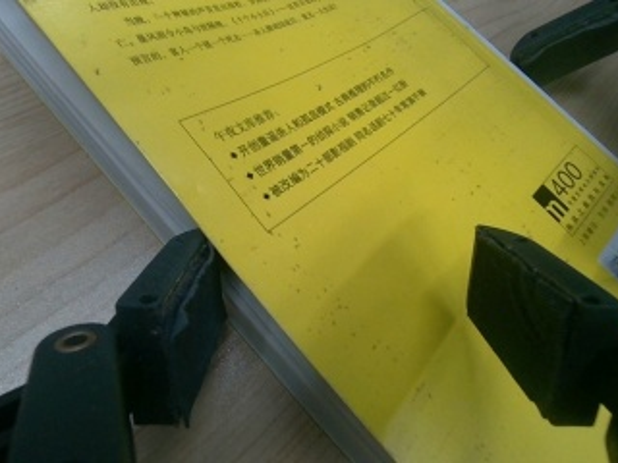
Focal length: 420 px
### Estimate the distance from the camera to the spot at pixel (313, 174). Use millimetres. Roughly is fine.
99

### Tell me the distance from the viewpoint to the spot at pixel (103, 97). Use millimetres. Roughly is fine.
90

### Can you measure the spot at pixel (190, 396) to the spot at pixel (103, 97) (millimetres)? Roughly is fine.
65

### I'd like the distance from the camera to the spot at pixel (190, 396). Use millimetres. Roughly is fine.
71

